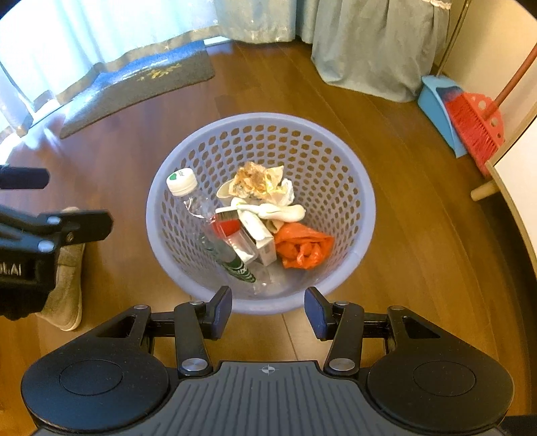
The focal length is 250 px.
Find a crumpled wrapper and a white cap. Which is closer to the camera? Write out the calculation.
Crumpled wrapper: at (258, 179), depth ≈ 33.1 cm
White cap: at (188, 191), depth ≈ 26.7 cm
Depths: 26.7 < 33.1
Answer: white cap
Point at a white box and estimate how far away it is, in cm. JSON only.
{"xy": [263, 243], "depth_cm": 32.6}
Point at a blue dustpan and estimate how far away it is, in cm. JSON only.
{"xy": [436, 107], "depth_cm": 52.2}
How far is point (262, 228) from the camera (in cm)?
32.4
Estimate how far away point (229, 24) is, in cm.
64.8
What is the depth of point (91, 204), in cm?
48.4
